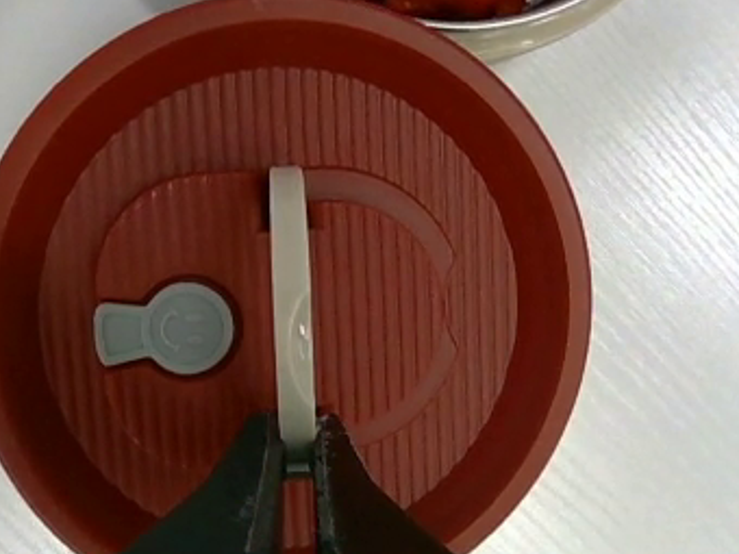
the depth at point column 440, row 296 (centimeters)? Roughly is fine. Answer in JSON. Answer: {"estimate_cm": 16}
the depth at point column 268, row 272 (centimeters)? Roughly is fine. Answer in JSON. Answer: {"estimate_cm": 15}
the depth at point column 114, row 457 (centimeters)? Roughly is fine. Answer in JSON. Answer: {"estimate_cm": 15}
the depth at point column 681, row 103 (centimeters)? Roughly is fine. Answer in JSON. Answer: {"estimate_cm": 23}
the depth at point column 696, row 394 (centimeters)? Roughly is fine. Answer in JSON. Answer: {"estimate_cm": 23}
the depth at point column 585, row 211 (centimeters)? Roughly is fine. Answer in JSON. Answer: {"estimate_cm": 23}
